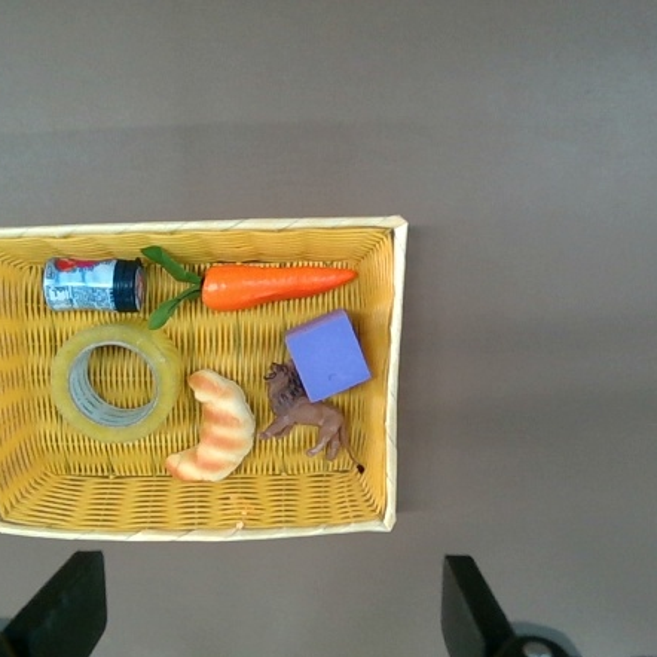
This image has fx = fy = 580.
### distance from fingertips to the tape? Measure in cm. Round it.
The fingertips are 42 cm from the tape.

